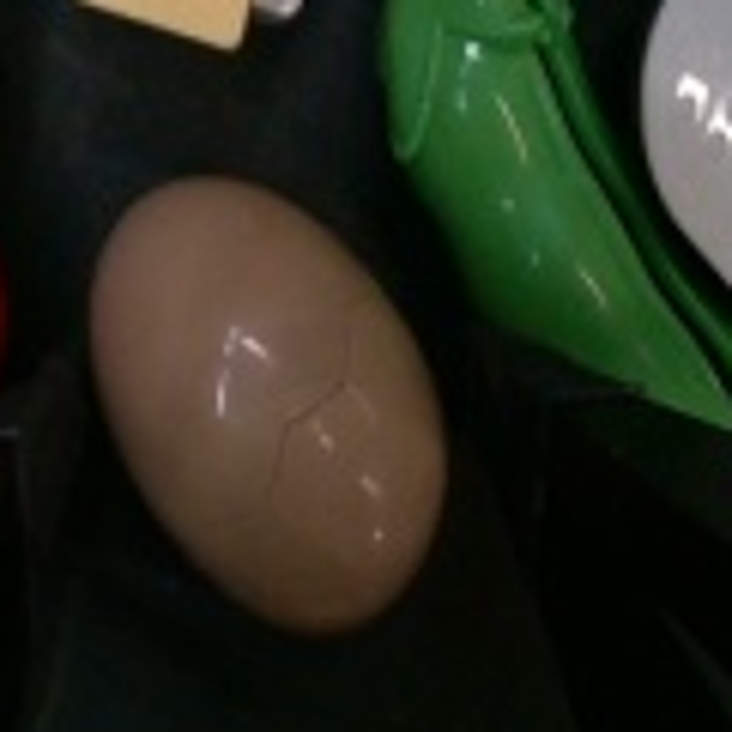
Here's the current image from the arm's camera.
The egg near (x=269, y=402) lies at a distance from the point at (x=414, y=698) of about 3.0 inches.
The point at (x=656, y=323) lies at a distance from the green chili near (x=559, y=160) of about 0.9 inches.
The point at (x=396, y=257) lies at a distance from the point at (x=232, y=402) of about 2.2 inches.
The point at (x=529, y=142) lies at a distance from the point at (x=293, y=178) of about 1.8 inches.
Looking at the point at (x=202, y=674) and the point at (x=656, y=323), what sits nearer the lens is the point at (x=656, y=323).
